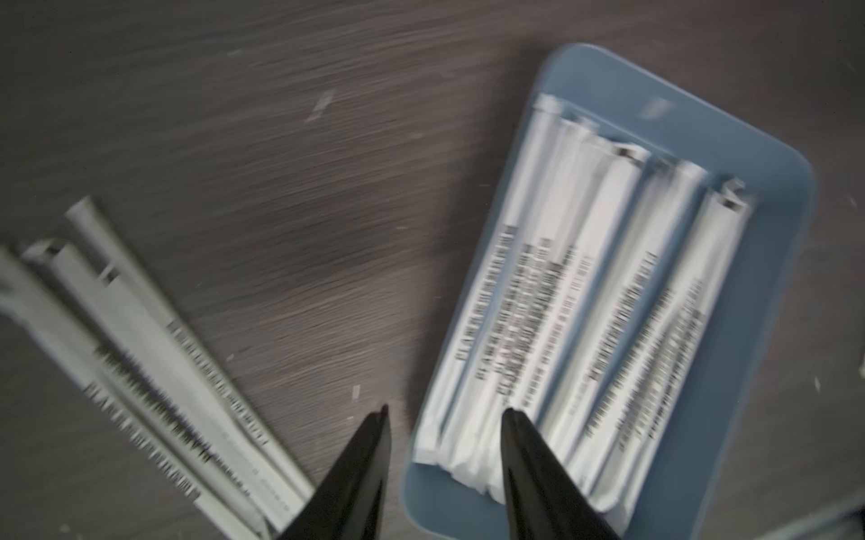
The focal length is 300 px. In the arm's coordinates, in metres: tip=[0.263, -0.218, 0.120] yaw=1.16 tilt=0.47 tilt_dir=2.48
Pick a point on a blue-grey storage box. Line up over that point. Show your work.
Blue-grey storage box: pixel (608, 88)
Going straight down, the gripper lands at: (418, 341)
Error right in the image: about 0.111 m
Error up in the image: about 0.143 m
Image right, in the arm's axes = (cos(yaw), sin(yaw)) = (cos(1.16), sin(1.16)) = (0.399, 0.917)
Image up, in the arm's axes = (-sin(yaw), cos(yaw)) = (-0.917, 0.399)
Move = error right * image right + error up * image up = 0.111 * (0.399, 0.917) + 0.143 * (-0.917, 0.399) = (-0.087, 0.159) m
Goal = tip + move = (0.263, -0.218) + (-0.087, 0.159) = (0.176, -0.059) m
Distance to move = sqrt((-0.087)^2 + 0.159^2) = 0.181 m
Lined up to begin with (within 0.02 m)? 0.181 >= 0.02, so no
